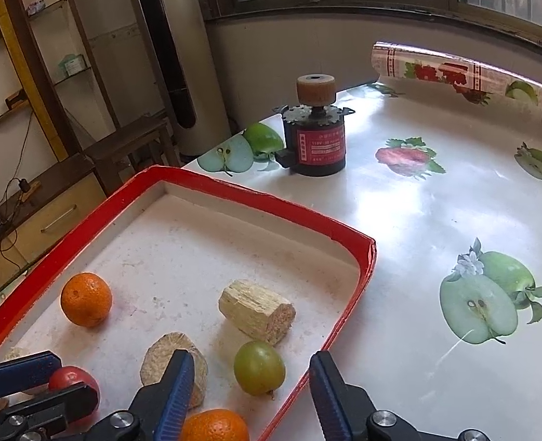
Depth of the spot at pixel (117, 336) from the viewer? Depth: 7.0 in.
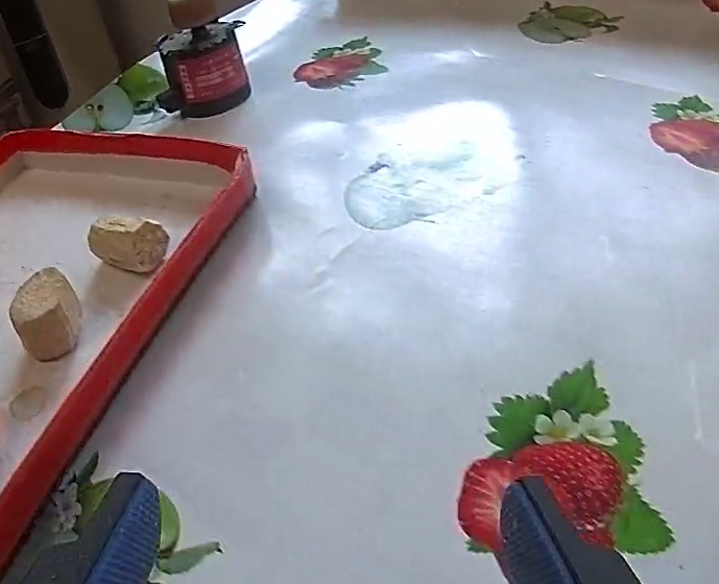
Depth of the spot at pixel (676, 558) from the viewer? Depth: 7.0 in.
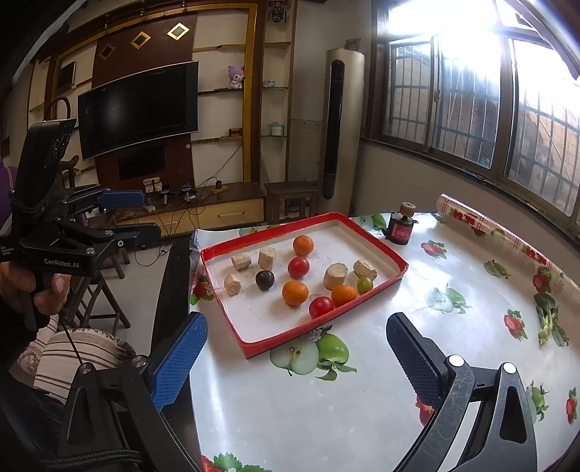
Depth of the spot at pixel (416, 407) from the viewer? Depth: 6.9 in.
